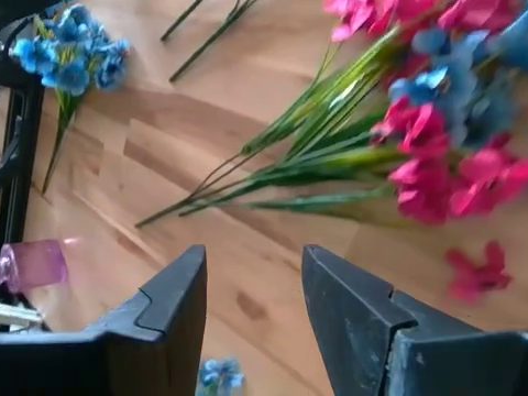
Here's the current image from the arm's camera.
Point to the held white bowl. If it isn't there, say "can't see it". can't see it
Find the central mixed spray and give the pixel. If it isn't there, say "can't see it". [441, 131]
